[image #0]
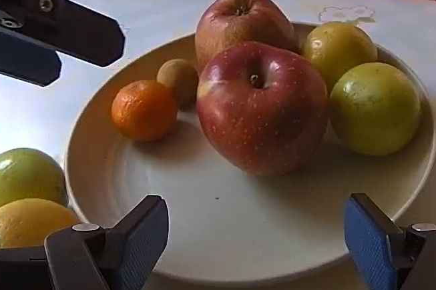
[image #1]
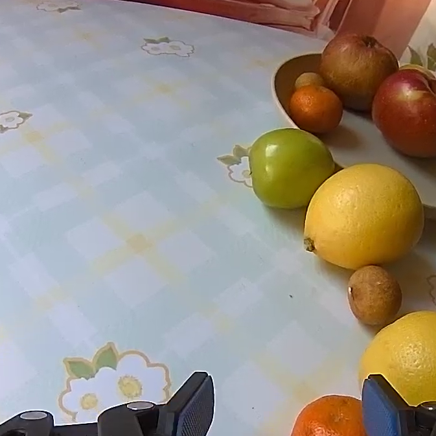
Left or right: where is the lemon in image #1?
right
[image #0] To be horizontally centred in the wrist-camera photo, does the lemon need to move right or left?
right
